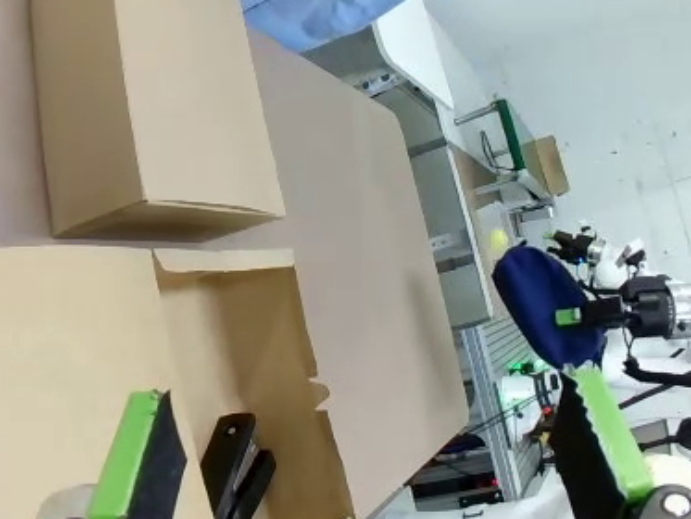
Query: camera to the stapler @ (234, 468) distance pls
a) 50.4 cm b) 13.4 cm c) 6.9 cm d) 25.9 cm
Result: a
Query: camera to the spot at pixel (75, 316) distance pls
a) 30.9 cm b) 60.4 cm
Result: a
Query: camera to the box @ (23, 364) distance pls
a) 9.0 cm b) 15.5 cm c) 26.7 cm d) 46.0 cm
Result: c
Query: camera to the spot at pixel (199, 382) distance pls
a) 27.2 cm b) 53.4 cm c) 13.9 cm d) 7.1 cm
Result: b
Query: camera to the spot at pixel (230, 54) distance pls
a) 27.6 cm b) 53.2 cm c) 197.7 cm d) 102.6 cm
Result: b
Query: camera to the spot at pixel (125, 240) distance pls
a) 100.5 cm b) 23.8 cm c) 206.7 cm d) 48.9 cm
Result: d
